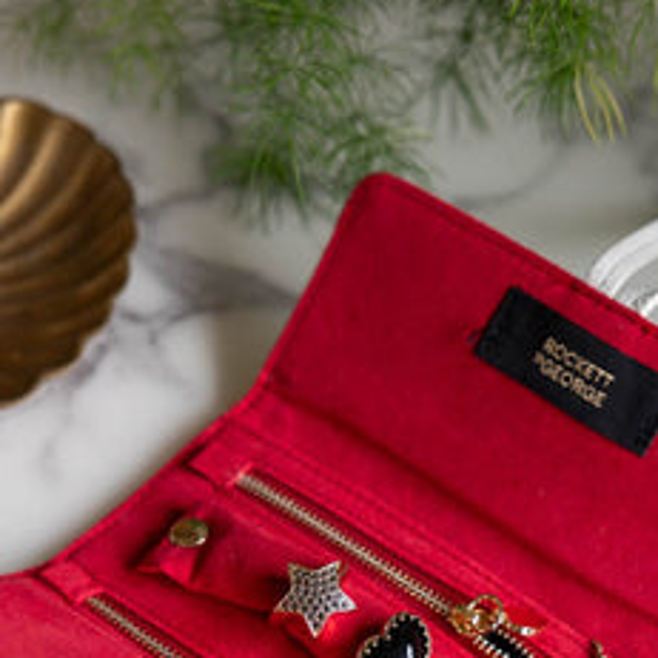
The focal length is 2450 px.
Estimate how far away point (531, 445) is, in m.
0.534
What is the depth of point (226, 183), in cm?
62.6
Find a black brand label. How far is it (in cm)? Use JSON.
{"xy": [576, 371], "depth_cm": 53.0}
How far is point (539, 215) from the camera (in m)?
0.629
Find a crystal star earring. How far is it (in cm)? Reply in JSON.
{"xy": [314, 596], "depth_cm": 51.0}
